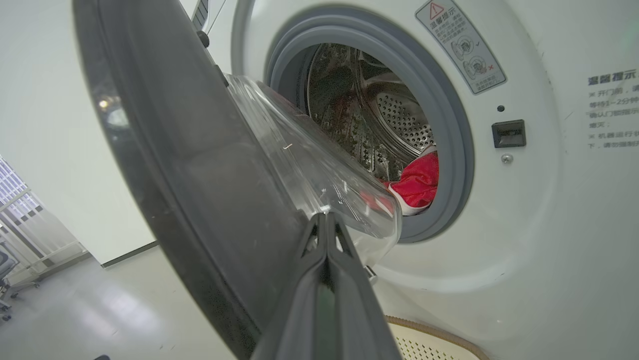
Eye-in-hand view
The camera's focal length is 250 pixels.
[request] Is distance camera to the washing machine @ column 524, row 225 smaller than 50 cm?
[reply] Yes.
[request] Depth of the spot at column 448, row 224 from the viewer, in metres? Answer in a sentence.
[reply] The range from the camera to the spot at column 448, row 224 is 0.296 m.
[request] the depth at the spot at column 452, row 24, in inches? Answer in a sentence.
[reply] The distance from the camera to the spot at column 452, row 24 is 7.0 in.
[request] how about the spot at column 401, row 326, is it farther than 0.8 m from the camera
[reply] No.
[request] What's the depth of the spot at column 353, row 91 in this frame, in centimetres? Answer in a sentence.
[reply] The depth of the spot at column 353, row 91 is 68.7 cm.
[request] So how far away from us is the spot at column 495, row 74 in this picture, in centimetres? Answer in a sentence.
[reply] The depth of the spot at column 495, row 74 is 17.7 cm.
